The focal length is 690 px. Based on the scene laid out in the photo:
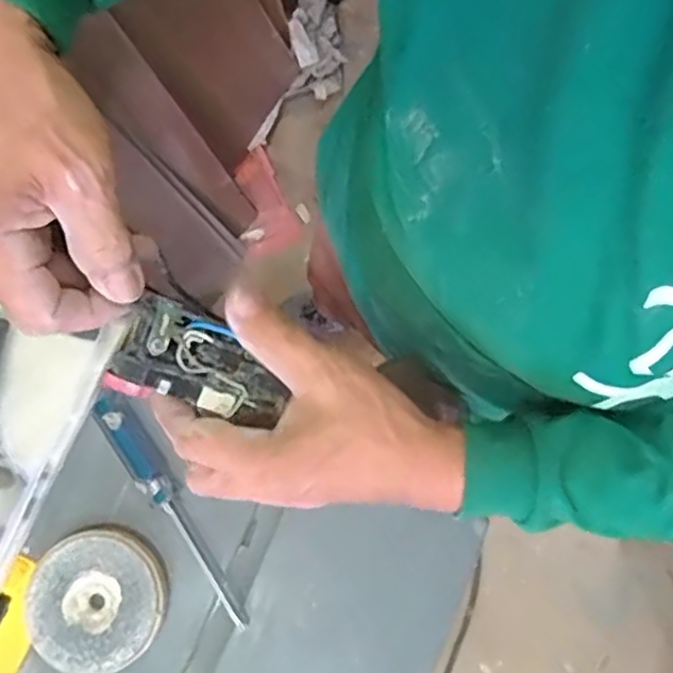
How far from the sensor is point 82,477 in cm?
55.1

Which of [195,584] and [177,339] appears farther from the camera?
[195,584]

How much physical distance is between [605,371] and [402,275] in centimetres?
12.2

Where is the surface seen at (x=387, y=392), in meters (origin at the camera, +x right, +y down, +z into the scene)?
(0.026, 0.028, 0.345)

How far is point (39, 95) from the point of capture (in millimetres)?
291

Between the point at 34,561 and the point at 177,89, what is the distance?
98.9 cm

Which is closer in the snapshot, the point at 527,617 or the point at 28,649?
the point at 28,649

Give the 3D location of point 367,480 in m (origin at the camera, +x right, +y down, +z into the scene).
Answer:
(0.016, 0.073, 0.349)

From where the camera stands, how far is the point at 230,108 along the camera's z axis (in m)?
1.409

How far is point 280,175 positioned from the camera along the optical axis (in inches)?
59.19

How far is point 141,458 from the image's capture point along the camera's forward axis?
538mm

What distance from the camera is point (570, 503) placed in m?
0.339

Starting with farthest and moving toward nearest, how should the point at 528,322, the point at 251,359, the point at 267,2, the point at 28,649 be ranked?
the point at 267,2
the point at 28,649
the point at 251,359
the point at 528,322

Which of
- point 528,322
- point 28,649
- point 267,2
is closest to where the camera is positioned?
point 528,322

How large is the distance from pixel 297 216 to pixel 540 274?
1.253 metres

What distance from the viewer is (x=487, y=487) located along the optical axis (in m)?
0.342

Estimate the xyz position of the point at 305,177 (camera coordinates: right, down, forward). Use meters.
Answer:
(-0.068, -0.355, 1.521)

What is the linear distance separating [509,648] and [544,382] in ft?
3.819

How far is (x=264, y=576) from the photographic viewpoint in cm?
54.4

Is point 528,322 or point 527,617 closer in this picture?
point 528,322

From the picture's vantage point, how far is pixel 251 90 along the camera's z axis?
1421mm

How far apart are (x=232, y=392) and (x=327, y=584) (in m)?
0.245

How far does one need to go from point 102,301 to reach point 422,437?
172 mm
